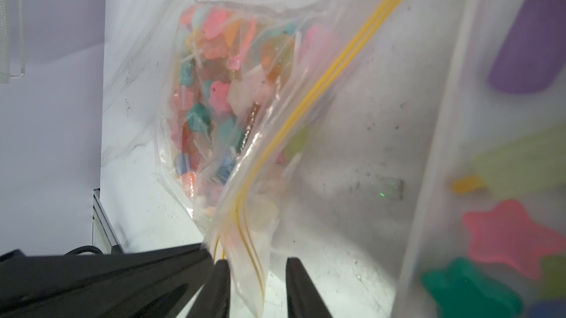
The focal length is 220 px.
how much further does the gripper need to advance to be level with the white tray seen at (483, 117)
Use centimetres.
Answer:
0.9 cm
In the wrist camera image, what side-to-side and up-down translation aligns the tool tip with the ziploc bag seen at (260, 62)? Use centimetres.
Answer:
0.2 cm right, then 7.2 cm up
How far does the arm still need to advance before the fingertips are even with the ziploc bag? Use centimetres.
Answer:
7.8 cm
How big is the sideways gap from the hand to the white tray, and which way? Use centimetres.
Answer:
7.9 cm right
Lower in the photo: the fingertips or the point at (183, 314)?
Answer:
the point at (183, 314)
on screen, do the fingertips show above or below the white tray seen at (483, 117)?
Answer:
below
